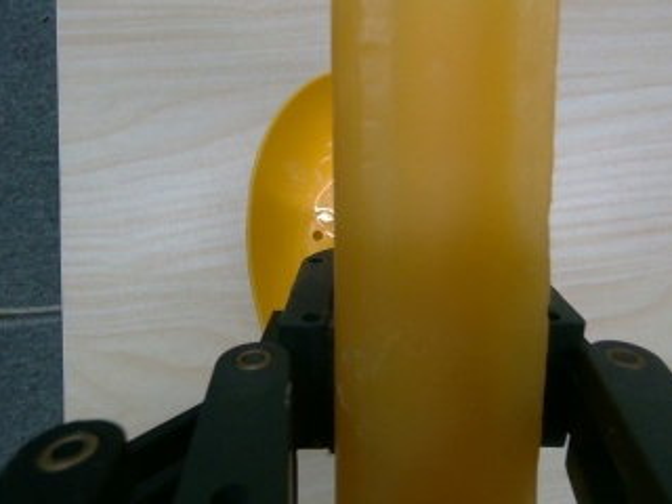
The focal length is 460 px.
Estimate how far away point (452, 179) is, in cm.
6.2
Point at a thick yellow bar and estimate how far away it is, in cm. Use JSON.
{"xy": [446, 61], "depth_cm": 5.9}
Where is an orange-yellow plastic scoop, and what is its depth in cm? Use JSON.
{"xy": [290, 183], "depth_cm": 16.6}
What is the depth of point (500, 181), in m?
0.062
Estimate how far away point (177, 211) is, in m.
0.210
